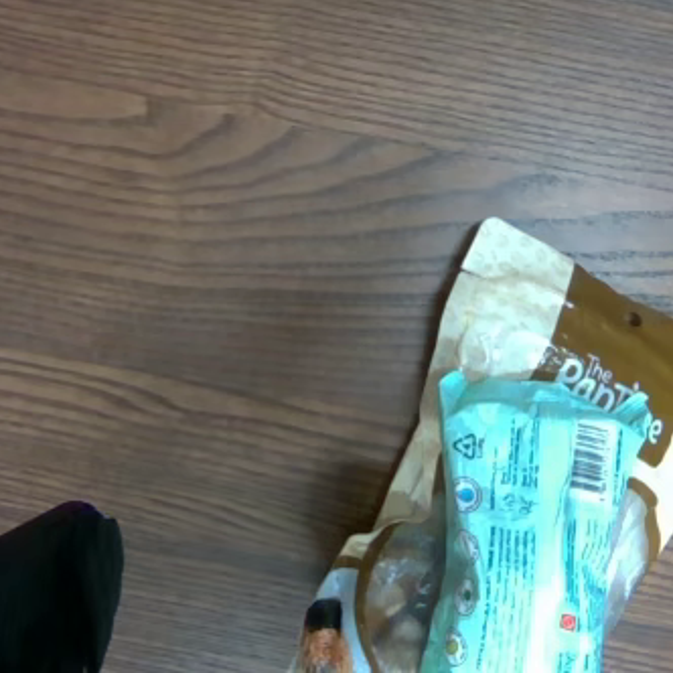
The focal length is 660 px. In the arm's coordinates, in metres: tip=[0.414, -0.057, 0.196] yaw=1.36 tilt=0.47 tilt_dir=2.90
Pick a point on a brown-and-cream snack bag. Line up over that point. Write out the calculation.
Brown-and-cream snack bag: at (536, 325)
Going straight down, the gripper lands at: (412, 391)
Offset right in the image ≈ 0.048 m
Offset up in the image ≈ 0.032 m
Image right, in the arm's axes = (cos(yaw), sin(yaw)) = (cos(1.36), sin(1.36)) = (0.209, 0.978)
Image up, in the arm's axes = (-sin(yaw), cos(yaw)) = (-0.978, 0.209)
Move = offset right × image right + offset up × image up = 0.048 × (0.209, 0.978) + 0.032 × (-0.978, 0.209) = (-0.021, 0.054) m
Target = tip + move = (0.414, -0.057) + (-0.021, 0.054) = (0.393, -0.003) m
Length of the move = √((-0.021)² + 0.054²) = 0.058 m
Lined up before the move (within 0.02 m)? 0.058 ≥ 0.02, so no
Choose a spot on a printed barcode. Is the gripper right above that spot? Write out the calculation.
Printed barcode: at (590, 469)
Going straight down, the gripper lands at: (412, 391)
Offset right in the image ≈ 0.066 m
Offset up in the image ≈ -0.021 m
Image right, in the arm's axes = (cos(yaw), sin(yaw)) = (cos(1.36), sin(1.36)) = (0.209, 0.978)
Image up, in the arm's axes = (-sin(yaw), cos(yaw)) = (-0.978, 0.209)
Move = offset right × image right + offset up × image up = 0.066 × (0.209, 0.978) + (-0.021) × (-0.978, 0.209) = (0.034, 0.060) m
Target = tip + move = (0.414, -0.057) + (0.034, 0.060) = (0.448, 0.003) m
Length of the move = √(0.034² + 0.060²) = 0.069 m
Lined up (within 0.02 m)? 0.069 ≥ 0.02, so no
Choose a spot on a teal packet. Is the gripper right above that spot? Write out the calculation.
Teal packet: at (540, 451)
Going straight down, the gripper lands at: (412, 391)
Offset right in the image ≈ 0.047 m
Offset up in the image ≈ -0.014 m
Image right, in the arm's axes = (cos(yaw), sin(yaw)) = (cos(1.36), sin(1.36)) = (0.209, 0.978)
Image up, in the arm's axes = (-sin(yaw), cos(yaw)) = (-0.978, 0.209)
Move = offset right × image right + offset up × image up = 0.047 × (0.209, 0.978) + (-0.014) × (-0.978, 0.209) = (0.024, 0.043) m
Target = tip + move = (0.414, -0.057) + (0.024, 0.043) = (0.438, -0.014) m
Length of the move = √(0.024² + 0.043²) = 0.049 m
Lined up (within 0.02 m)? 0.049 ≥ 0.02, so no
